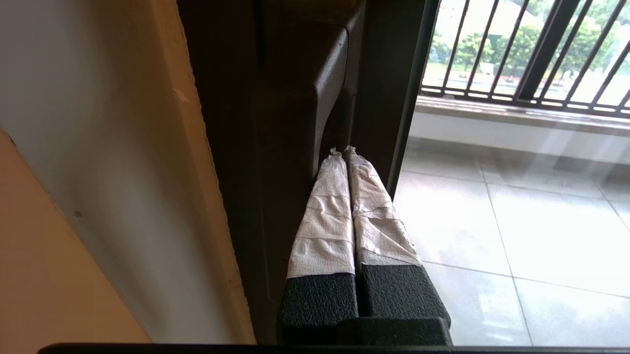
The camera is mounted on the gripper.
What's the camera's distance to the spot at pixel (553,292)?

145.3 centimetres.

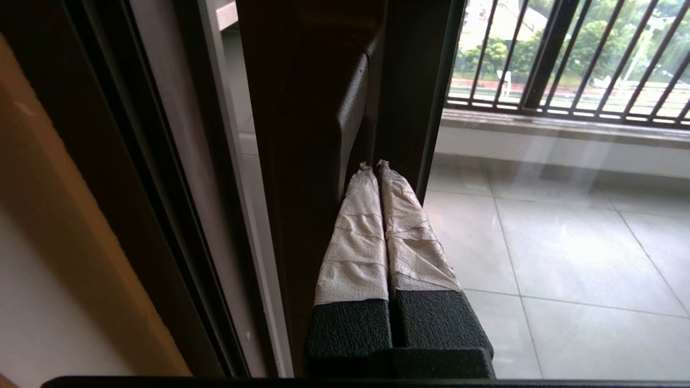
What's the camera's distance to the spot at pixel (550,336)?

142.7 centimetres.

